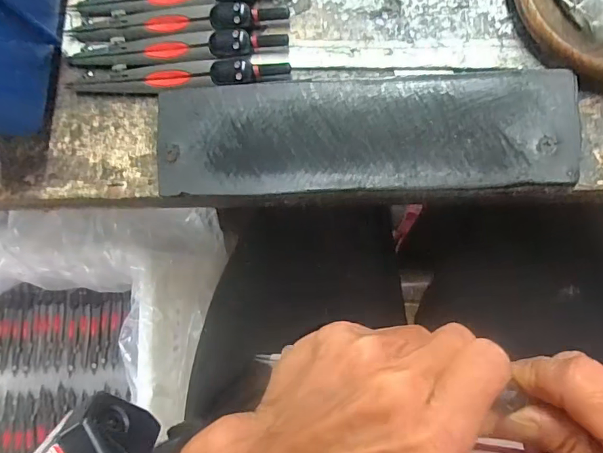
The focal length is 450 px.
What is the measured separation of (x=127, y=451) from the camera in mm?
153

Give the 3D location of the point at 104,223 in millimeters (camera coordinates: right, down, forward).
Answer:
(-176, -3, 405)

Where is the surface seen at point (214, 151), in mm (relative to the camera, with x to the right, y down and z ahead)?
(-46, -40, 242)

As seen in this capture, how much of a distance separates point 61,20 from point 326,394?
10.32 inches

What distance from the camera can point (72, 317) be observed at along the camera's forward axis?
0.613m

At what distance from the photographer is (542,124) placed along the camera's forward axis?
0.224 metres

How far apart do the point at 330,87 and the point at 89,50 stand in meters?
0.145

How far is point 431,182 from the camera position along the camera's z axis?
0.750 ft

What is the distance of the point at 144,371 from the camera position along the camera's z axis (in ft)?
1.281

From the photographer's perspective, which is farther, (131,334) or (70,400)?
(70,400)

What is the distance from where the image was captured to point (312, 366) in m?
0.180

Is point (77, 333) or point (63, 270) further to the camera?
point (77, 333)

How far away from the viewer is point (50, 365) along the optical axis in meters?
0.605

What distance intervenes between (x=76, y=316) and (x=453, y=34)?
57.8cm

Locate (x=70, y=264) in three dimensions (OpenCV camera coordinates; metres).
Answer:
(-0.205, 0.033, 0.404)

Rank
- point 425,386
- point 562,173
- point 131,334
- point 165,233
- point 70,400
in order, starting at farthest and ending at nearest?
point 70,400, point 165,233, point 131,334, point 562,173, point 425,386

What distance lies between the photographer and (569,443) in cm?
16.9

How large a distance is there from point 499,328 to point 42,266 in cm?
42.8

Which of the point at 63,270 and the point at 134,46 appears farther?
the point at 63,270

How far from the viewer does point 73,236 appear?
404 mm

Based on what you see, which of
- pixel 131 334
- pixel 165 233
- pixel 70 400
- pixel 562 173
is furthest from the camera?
pixel 70 400

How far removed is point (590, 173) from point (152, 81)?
0.237m

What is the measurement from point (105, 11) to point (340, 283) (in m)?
0.276
